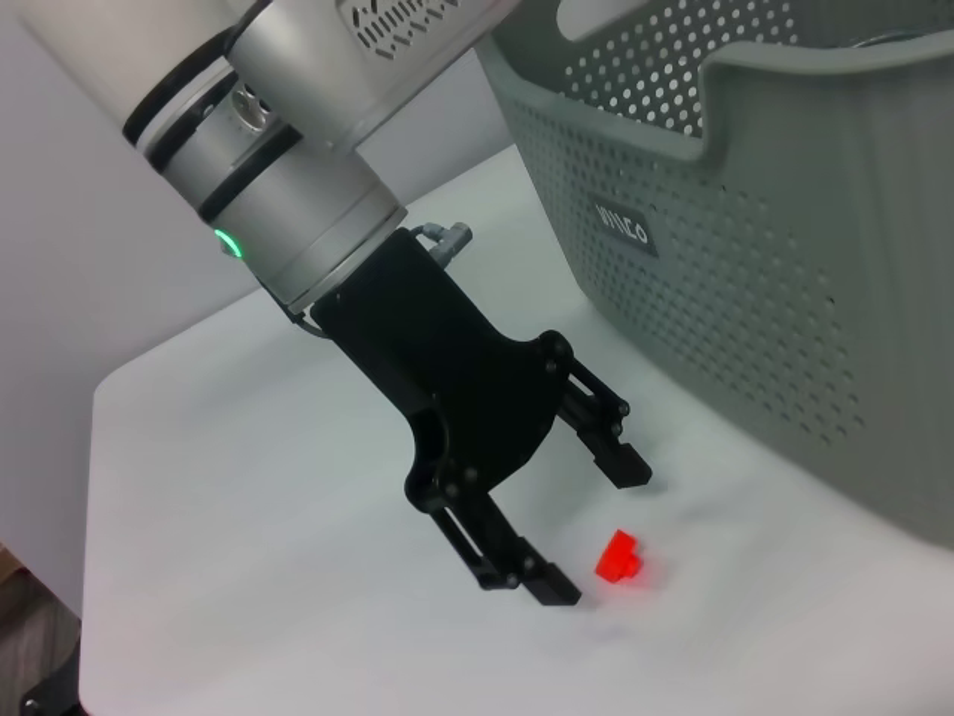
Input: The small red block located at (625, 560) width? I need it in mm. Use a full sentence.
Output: From the image, the width of the small red block located at (625, 560) is estimated at 15 mm.
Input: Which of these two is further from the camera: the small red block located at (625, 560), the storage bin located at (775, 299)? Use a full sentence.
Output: In this photo, of the small red block located at (625, 560) and the storage bin located at (775, 299), the more distant one is the small red block.
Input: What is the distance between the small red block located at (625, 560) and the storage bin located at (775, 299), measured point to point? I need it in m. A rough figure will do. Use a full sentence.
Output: The actual distance between the small red block located at (625, 560) and the storage bin located at (775, 299) is close to 0.13 m.
